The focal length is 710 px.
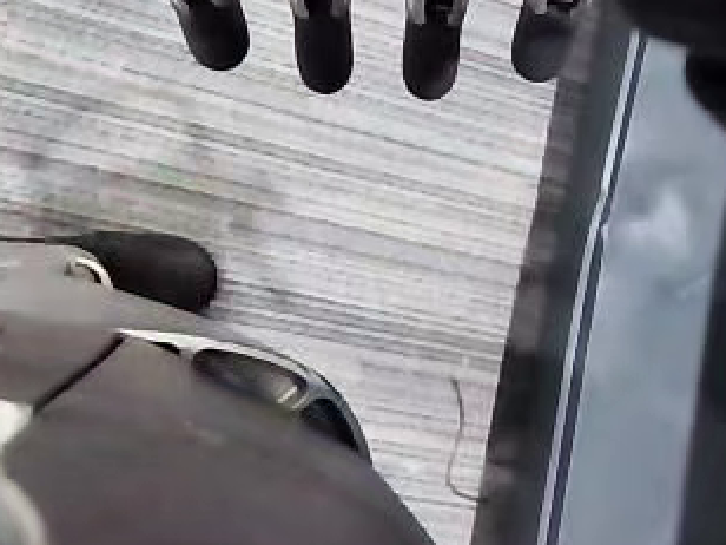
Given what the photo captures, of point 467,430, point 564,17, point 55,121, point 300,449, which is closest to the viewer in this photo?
point 300,449

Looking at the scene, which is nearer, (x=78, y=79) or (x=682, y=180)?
(x=682, y=180)

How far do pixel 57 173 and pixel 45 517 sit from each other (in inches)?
21.02

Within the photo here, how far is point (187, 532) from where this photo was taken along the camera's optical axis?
73 millimetres

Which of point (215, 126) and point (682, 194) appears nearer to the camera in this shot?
point (682, 194)

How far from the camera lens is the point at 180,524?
0.07 meters

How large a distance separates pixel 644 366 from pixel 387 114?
286 millimetres

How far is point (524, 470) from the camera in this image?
54.4 centimetres

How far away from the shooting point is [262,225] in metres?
0.58

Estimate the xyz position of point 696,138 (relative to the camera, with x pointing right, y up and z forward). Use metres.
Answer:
(0.248, 0.100, 0.516)

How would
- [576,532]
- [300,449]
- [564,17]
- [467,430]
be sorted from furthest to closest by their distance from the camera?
1. [467,430]
2. [576,532]
3. [564,17]
4. [300,449]

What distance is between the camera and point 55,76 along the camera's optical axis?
553 mm

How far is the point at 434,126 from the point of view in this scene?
23.90 inches

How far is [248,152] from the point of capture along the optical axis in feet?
1.90

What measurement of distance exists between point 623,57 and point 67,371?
0.50 m

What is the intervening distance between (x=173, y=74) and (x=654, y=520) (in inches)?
19.15

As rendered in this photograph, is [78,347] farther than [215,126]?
No

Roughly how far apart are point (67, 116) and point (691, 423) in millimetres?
514

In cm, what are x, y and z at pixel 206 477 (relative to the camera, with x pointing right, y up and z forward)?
(-1.8, -2.3, 8.4)

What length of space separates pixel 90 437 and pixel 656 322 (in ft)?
1.60

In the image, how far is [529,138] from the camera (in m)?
0.62

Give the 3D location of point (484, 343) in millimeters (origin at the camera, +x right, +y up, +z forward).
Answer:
(105, -60, 610)

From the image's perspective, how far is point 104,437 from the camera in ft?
0.28
